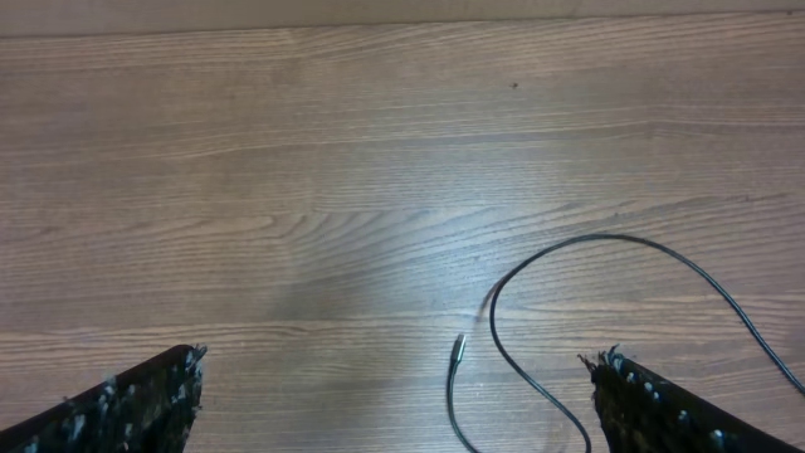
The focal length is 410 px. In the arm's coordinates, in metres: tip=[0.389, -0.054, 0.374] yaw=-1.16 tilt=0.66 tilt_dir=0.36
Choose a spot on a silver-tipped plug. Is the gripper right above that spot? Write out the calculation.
Silver-tipped plug: at (457, 356)
Going straight down, the gripper lands at: (389, 325)
Error right in the picture ≈ 0.077 m
Error up in the picture ≈ -0.034 m
Picture right, in the arm's axes = (cos(yaw), sin(yaw)) = (cos(-1.16), sin(-1.16)) = (0.399, -0.917)
Picture up, in the arm's axes = (-sin(yaw), cos(yaw)) = (0.917, 0.399)
Move = error right × picture right + error up × picture up = 0.077 × (0.399, -0.917) + (-0.034) × (0.917, 0.399) = (0.000, -0.084) m
New position = tip + move = (0.389, -0.054) + (0.000, -0.084) = (0.389, -0.138) m
Distance to move = √(0.000² + (-0.084)²) = 0.084 m
Lined up (within 0.02 m)? 0.084 ≥ 0.02, so no
